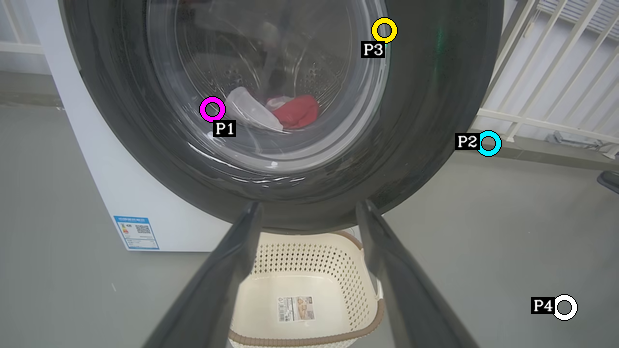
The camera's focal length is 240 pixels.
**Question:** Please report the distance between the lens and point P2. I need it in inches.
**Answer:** 49.8

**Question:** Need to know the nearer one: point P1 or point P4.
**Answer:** point P1

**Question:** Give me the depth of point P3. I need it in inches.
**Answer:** 12.9

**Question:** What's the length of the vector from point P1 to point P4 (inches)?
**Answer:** 39.9

